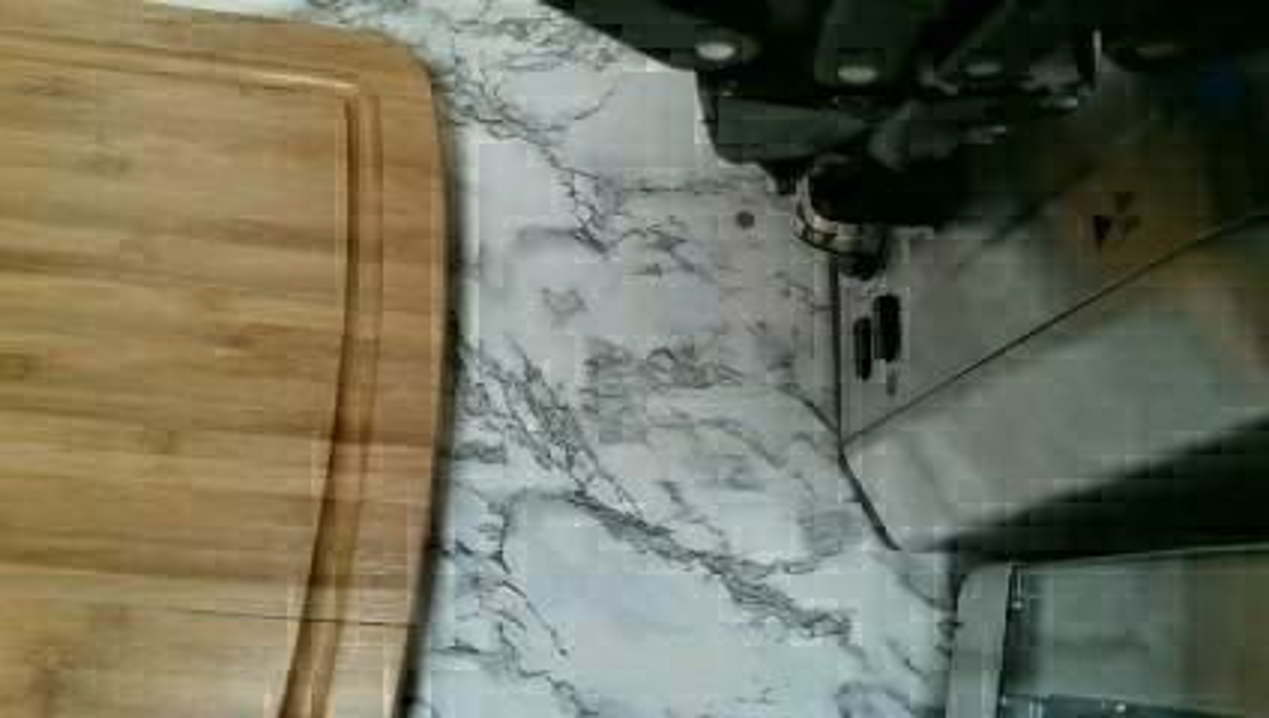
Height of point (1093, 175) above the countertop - 0.138 m
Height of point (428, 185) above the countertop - 0.019 m
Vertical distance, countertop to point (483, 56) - 0.000 m
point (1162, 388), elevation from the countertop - 0.137 m
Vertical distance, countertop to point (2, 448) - 0.018 m
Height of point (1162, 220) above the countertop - 0.149 m
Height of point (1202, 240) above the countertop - 0.154 m
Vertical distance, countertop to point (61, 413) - 0.018 m
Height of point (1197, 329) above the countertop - 0.147 m
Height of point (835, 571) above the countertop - 0.000 m
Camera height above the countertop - 0.261 m
